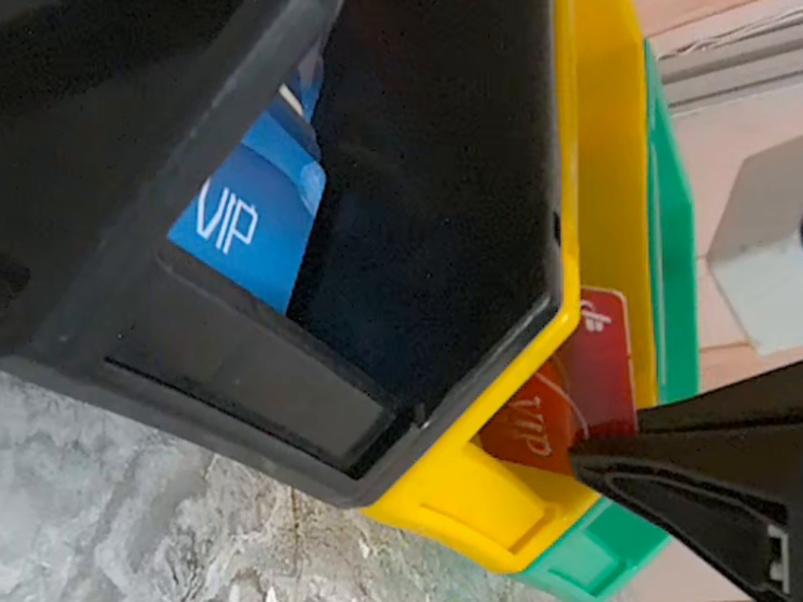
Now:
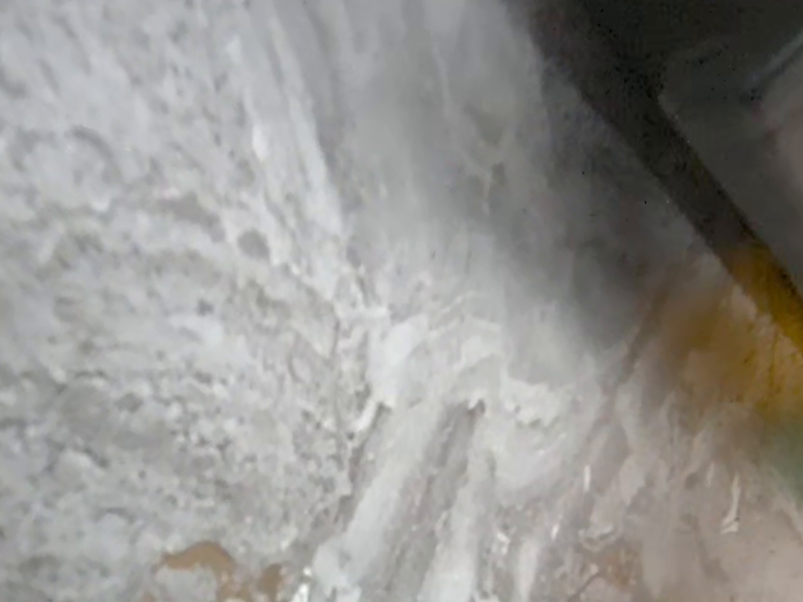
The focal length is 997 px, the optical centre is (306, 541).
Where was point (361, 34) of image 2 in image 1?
out of view
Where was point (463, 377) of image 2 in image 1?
out of view
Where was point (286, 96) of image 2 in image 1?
out of view
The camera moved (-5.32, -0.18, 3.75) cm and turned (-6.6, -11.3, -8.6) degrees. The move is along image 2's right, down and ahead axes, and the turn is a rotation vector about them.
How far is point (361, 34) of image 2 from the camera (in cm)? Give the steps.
Match in image 1: out of view, so can't triangulate
Estimated depth: about 10.7 cm
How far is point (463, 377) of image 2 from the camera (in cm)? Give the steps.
Match in image 1: out of view, so can't triangulate
Estimated depth: about 13.1 cm
